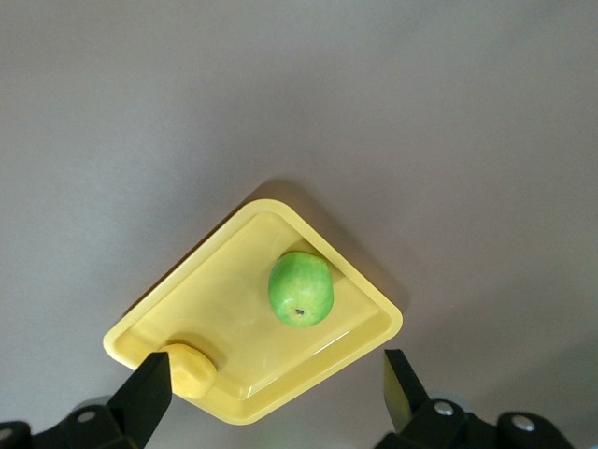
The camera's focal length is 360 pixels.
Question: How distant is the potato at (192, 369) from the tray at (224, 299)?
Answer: 11.3 centimetres

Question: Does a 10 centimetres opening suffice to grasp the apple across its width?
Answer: yes

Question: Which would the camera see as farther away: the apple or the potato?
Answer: the potato

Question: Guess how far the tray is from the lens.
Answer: 47.4 centimetres

